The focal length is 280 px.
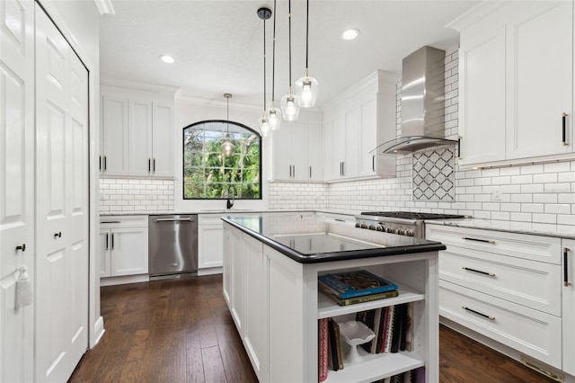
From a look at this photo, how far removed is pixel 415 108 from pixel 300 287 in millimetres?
2785

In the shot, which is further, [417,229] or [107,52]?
[107,52]

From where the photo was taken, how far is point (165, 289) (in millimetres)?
3410

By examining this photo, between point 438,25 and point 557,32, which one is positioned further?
point 438,25

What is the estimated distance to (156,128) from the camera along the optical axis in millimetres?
4008

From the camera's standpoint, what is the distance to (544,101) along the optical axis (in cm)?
196

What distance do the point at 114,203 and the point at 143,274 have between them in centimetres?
116

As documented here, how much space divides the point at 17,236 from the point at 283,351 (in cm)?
126

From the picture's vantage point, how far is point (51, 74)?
150 centimetres

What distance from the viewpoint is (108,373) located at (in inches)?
69.5

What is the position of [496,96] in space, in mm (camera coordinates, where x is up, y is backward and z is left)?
(780, -2268, -1718)

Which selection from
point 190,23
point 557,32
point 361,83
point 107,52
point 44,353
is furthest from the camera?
point 361,83

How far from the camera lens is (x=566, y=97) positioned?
1.84 m

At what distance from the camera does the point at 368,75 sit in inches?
145

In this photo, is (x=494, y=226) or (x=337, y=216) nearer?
(x=494, y=226)

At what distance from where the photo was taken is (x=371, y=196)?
4.20 m

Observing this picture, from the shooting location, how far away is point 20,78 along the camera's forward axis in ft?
3.97

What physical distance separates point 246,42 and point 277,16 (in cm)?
54

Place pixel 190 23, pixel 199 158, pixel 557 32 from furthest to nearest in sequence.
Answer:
pixel 199 158, pixel 190 23, pixel 557 32

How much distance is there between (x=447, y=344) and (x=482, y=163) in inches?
59.7

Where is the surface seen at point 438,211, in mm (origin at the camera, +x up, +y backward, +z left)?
(-228, -3109, -1707)

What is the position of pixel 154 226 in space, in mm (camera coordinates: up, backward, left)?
(-473, -3770, 1812)

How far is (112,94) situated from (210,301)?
10.1 ft
